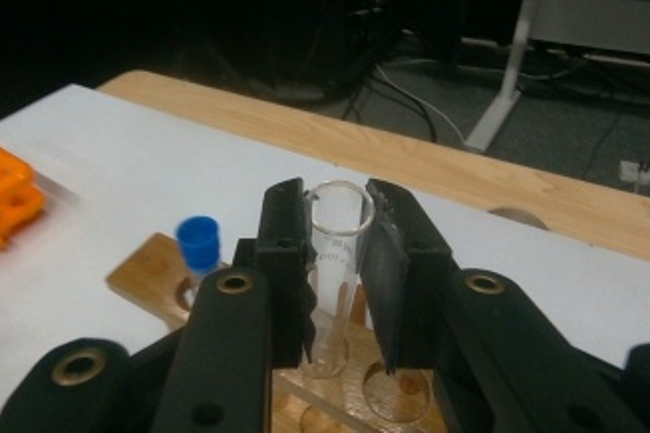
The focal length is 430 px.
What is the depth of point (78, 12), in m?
1.233
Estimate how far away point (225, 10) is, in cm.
152.0
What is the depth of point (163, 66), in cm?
159.1
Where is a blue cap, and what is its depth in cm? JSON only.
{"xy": [197, 233], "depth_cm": 16.5}
